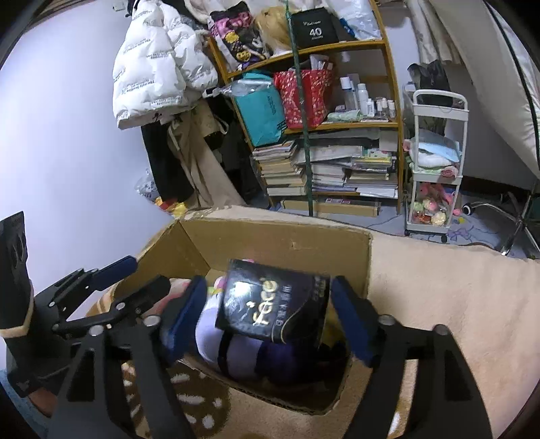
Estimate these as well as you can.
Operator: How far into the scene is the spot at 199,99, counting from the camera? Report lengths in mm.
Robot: 836 mm.
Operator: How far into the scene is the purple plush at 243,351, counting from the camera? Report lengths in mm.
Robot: 119 mm.
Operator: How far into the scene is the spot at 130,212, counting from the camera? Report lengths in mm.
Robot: 1035 mm.
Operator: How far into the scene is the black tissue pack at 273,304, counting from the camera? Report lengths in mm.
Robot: 99 mm.
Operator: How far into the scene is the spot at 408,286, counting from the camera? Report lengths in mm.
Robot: 210 mm.
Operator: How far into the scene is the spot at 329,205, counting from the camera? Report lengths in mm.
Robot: 981 mm.
